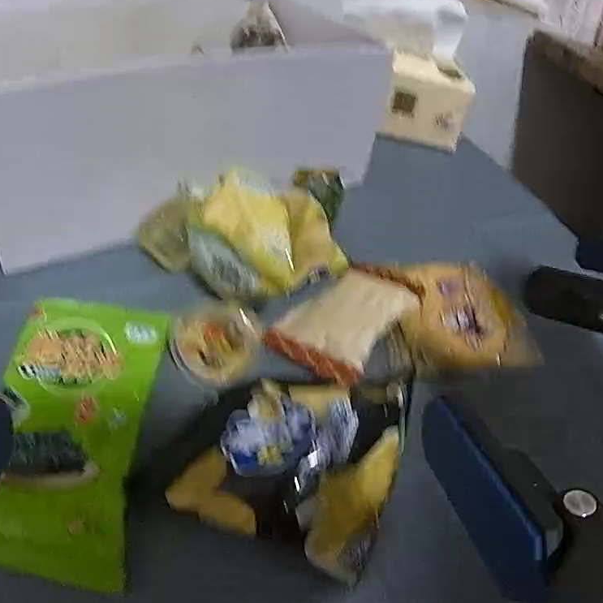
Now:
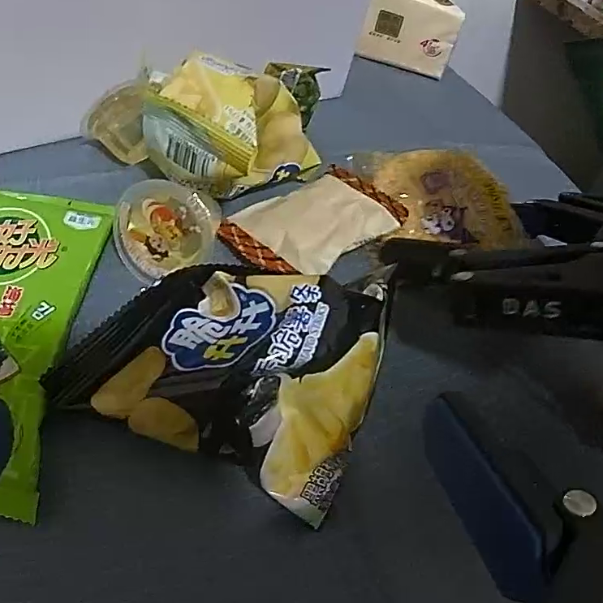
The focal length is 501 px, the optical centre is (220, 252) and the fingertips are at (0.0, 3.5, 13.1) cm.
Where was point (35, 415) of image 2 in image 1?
[118, 508]
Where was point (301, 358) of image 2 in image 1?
[337, 460]
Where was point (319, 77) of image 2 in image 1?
[343, 180]
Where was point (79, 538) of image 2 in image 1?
out of view
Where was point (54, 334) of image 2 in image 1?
[128, 439]
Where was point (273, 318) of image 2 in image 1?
[313, 429]
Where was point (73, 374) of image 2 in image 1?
[149, 474]
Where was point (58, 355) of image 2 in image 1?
[133, 457]
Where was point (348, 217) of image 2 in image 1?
[375, 307]
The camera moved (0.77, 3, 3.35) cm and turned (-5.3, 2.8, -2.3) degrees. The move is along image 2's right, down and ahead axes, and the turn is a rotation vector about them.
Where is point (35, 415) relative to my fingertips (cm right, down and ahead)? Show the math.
In image 1: (118, 508)
Lens distortion: large, but it mostly cancels out here
With the camera's turn undone = (118, 508) rotated by (5.3, -2.8, 2.3) degrees = (88, 450)
Parallax in x = 88 − 35 = 53 px
Pixels from centre = 88 − 220 = -132 px
Depth = (focal length × move right − pixels from centre × move ahead) ÷ parallax = (501 × 0.77 − (-132) × 3.35) ÷ 53 = (385.77 − (-442.2)) ÷ 53 = 827.97 ÷ 53 = 15.6 cm
Right of the camera ≈ -6.3 cm
Down from the camera ≈ 5.6 cm
Offset = (right, down, depth) − fingertips = (-6.3, 5.6, 15.6) − (0.0, 3.5, 13.1) = (-6.3, 2.1, 2.5) cm
Would the fingertips close on that exact spot? no
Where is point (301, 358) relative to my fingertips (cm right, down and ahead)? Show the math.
In image 1: (337, 460)
Lens distortion: too large to triangulate
Depth ≈ 14.0 cm
Right of the camera = (x − centre x) × depth ÷ focal length = (301 − 220) × 14.0 ÷ 501 = 2.3 cm
Down from the camera = (y − centre y) × depth ÷ focal length = (358 − 252) × 14.0 ÷ 501 = 3.0 cm
Offset = (right, down, depth) − fingertips = (2.3, 3.0, 14.0) − (0.0, 3.5, 13.1) = (2.3, -0.5, 0.9) cm
Would the fingertips close on that exact spot? maybe
